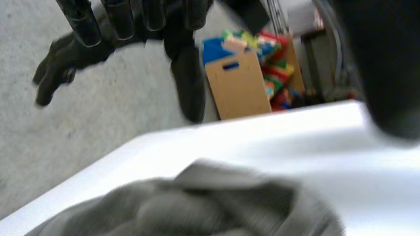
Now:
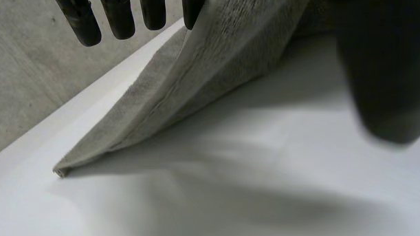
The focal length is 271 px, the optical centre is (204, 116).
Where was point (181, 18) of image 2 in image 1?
[86, 168]
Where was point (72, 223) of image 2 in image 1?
out of view
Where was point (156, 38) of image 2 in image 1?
[50, 191]
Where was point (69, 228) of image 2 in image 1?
out of view
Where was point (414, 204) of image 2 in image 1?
out of view
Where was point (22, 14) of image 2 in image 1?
out of view
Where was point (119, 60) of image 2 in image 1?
out of view
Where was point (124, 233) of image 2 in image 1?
out of view
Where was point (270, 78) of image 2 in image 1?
out of view
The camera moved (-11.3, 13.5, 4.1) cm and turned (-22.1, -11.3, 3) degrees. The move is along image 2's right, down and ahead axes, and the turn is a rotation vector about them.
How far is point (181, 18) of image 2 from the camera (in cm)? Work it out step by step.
Match in image 1: (86, 168)
Lens distortion: small
Without the rotation = (86, 168) rotated by (22.1, 11.3, -3) degrees = (146, 66)
Parallax in y = 66 - 18 = 48 px
Pixels from centre = 66 - 116 = -50 px
Depth = (focal length * move down - pixels from centre * move ahead) / parallax = (271 * 13.5 - (-50) * 4.1) / 48 = (3658.5 - (-205)) / 48 = 3863.5 / 48 = 80.5 cm
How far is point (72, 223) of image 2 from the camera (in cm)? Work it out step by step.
Match in image 1: out of view, so can't triangulate
Depth ~ 21.3 cm
